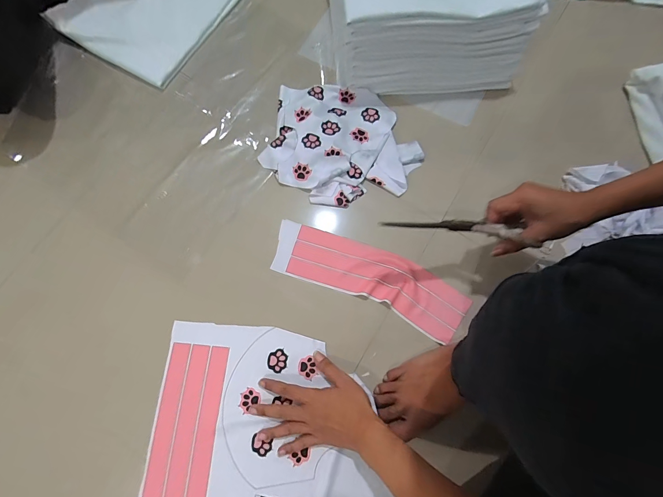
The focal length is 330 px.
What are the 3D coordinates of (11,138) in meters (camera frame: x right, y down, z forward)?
(-0.621, -0.213, 0.631)

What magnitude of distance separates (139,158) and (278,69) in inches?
13.75

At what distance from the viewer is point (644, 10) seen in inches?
31.23

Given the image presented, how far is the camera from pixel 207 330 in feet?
1.834

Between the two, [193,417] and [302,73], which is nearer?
[193,417]

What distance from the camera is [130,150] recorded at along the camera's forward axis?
2.198 feet

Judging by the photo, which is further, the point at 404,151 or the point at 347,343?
the point at 404,151

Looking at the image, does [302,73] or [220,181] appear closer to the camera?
[220,181]

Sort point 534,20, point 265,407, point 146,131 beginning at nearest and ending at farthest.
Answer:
point 265,407 < point 534,20 < point 146,131

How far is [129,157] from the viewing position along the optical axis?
0.666 m

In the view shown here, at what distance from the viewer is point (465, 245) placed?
617 millimetres

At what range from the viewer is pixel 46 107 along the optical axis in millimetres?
663

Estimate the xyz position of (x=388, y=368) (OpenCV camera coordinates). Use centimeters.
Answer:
(9.6, 20.2, 54.8)

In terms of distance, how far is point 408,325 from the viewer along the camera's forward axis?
569mm

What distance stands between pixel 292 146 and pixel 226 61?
0.864 feet

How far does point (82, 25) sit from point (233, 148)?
1.358ft

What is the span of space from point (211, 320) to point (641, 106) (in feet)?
3.121

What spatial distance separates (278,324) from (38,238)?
0.460 metres

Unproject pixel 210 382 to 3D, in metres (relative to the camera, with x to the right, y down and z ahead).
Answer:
(-0.204, 0.225, 0.549)

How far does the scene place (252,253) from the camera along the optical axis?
604 mm

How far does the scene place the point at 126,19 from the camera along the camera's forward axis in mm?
681

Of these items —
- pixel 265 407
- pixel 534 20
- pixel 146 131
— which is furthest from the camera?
pixel 146 131

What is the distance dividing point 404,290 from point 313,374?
0.704 ft
